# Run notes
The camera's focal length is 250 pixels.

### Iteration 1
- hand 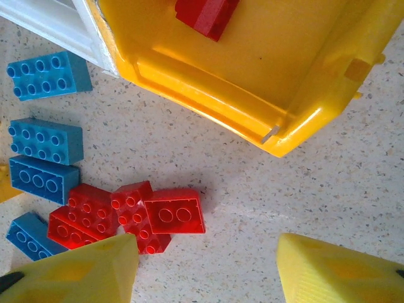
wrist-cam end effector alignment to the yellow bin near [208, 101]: 0.1 in right, then 1.4 in up
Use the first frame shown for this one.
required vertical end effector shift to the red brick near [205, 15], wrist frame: 3.2 in up

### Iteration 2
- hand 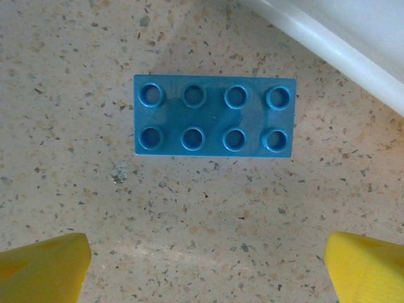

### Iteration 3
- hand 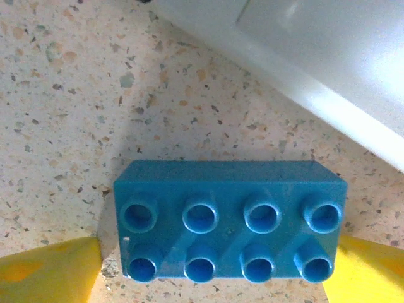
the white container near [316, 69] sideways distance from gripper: 1.3 in right
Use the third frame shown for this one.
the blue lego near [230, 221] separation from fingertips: 1.2 in
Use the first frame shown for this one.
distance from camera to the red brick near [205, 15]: 5.7 in
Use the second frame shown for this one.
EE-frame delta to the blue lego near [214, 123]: 0.1 in right, then 1.6 in up, then 0.9 in forward
